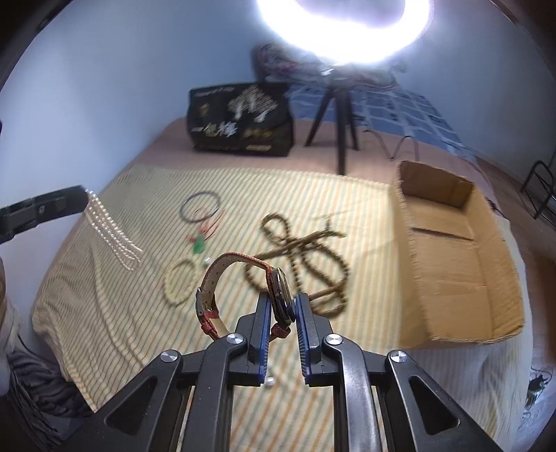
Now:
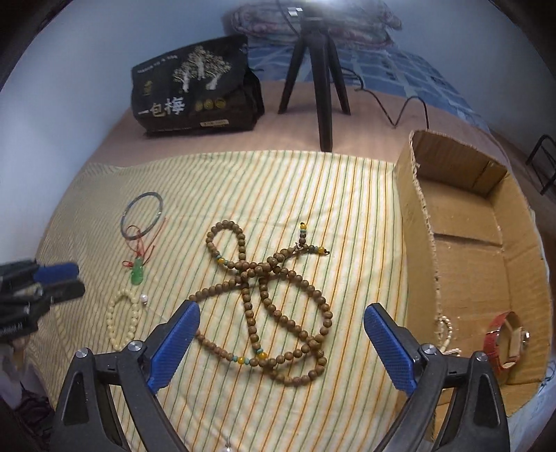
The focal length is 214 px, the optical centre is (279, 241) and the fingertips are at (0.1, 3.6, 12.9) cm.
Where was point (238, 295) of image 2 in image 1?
[285, 258]
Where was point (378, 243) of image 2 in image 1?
[377, 232]
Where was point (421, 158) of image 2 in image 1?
[408, 180]
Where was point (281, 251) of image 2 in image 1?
[314, 233]
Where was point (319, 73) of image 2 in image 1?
[340, 118]
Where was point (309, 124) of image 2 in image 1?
[329, 156]
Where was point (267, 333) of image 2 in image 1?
[307, 281]
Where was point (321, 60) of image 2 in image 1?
[341, 108]
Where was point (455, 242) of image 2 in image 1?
[433, 234]
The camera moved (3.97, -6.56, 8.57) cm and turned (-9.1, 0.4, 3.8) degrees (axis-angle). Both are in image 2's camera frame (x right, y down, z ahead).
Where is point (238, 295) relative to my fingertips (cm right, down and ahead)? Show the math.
Same point in image 1: (285, 258)
Lens distortion: small
Without the rotation = (285, 258) rotated by (9.1, -0.4, -3.8) degrees = (283, 224)
Disparity in y = 224 - 295 = -71 px
Pixels from centre = 224 - 241 = -17 px
Depth = (focal length * move down - pixels from centre * move ahead) / disparity = (214 * (-6.56) - (-17) * 8.57) / (-71) = (-1403.84 - (-145.69)) / (-71) = -1258.15 / (-71) = 17.7 cm
Right of the camera: about -3.6 cm
Down from the camera: about 4.6 cm
Offset = (right, down, depth) - fingertips = (-3.6, 4.6, 17.7) - (0.1, 3.6, 12.9) = (-3.7, 1.0, 4.8) cm
Between the fingers? no
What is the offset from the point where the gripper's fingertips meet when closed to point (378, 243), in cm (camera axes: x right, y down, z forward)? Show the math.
Same point in image 1: (377, 232)
Lens distortion: small
Without the rotation = (377, 232) rotated by (9.1, -0.4, -3.8) degrees = (375, 191)
Disparity in y = 191 - 243 = -52 px
Pixels from centre = 191 - 241 = -50 px
Depth = (focal length * move down - pixels from centre * move ahead) / disparity = (214 * (-6.56) - (-50) * 8.57) / (-52) = (-1403.84 - (-428.5)) / (-52) = -975.34 / (-52) = 18.8 cm
Right of the camera: about 9.3 cm
Down from the camera: about 0.2 cm
Offset = (right, down, depth) - fingertips = (9.3, 0.2, 18.8) - (0.1, 3.6, 12.9) = (9.2, -3.4, 5.9) cm
Between the fingers? no
